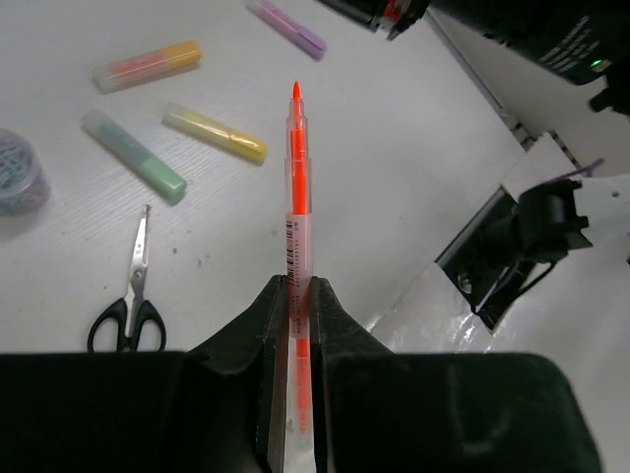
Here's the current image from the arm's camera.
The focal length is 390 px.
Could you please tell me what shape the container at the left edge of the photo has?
Round, like a short cylinder
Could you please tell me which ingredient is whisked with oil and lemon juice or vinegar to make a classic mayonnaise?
Egg yolk
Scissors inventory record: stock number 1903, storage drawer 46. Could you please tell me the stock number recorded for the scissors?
The stock number recorded for the scissors is 1903.
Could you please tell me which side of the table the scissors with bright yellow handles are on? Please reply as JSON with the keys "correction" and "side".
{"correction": "The scissors have black handles, not bright yellow ones.", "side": "left"}
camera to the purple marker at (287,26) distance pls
50.8 cm
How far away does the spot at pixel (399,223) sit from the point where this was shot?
51.0 cm
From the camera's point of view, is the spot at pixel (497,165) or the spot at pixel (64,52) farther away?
the spot at pixel (497,165)
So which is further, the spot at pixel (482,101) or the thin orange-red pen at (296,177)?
the spot at pixel (482,101)
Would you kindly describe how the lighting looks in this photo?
The lighting is rather dim and uneven, with the gripper appearing very dark against the paler table.
